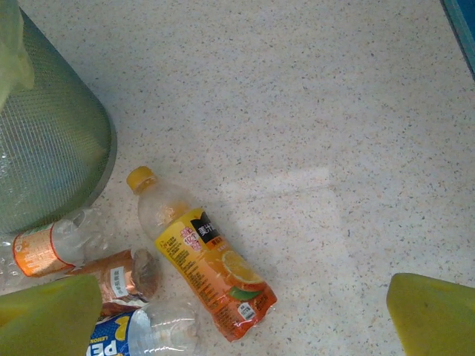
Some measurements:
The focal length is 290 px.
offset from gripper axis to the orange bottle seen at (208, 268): 3.0 cm to the left, then 12.2 cm down
